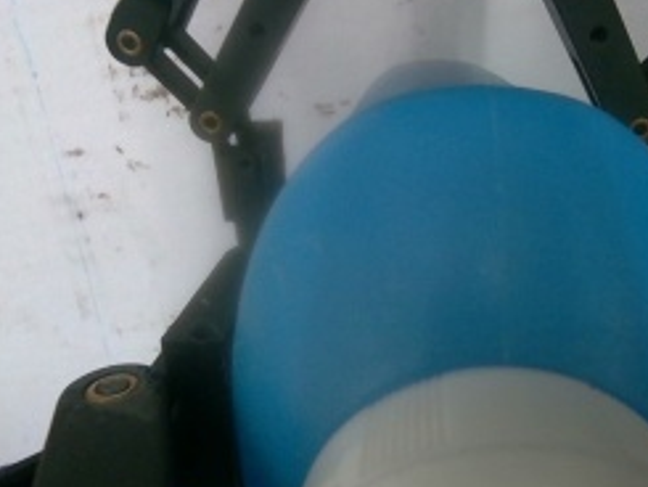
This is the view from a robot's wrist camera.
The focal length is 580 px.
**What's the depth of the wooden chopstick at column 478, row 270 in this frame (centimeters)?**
No wooden chopstick in view

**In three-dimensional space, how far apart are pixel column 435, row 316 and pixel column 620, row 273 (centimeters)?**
Approximately 2.3 cm

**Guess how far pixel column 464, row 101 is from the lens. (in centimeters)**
Approximately 7.1 cm

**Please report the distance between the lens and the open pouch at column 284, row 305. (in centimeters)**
Not in the image

